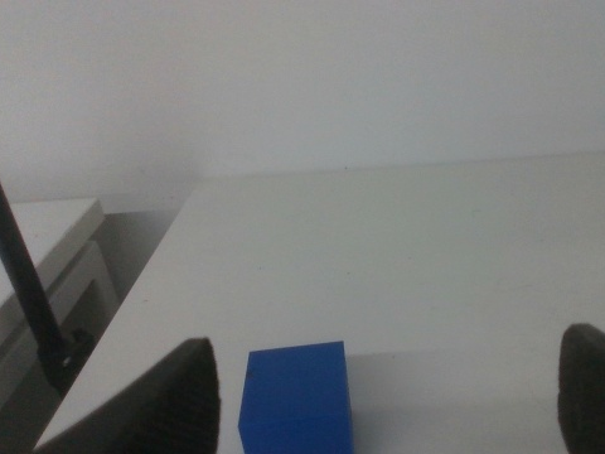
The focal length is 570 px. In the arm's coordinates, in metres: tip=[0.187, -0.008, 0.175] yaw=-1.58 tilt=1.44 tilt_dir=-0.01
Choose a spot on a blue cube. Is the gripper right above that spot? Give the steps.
Blue cube: pixel (294, 407)
Spot straight below the gripper: below the picture
Gap right in the picture ≈ -0.047 m
Gap up in the picture ≈ 0.110 m
Picture right, in the arm's axes = (cos(yaw), sin(yaw)) = (cos(-1.58), sin(-1.58)) = (-0.009, -1.000)
Picture up, in the arm's axes = (-sin(yaw), cos(yaw)) = (1.000, -0.009)
Move = gap right × picture right + gap up × picture up = -0.047 × (-0.009, -1.000) + 0.110 × (1.000, -0.009) = (0.110, 0.046) m
Target = tip + move = (0.187, -0.008) + (0.110, 0.046) = (0.297, 0.038) m
Distance to move = √(0.110² + 0.046²) = 0.119 m
Lined up (within 0.02 m)? 0.119 ≥ 0.02, so no
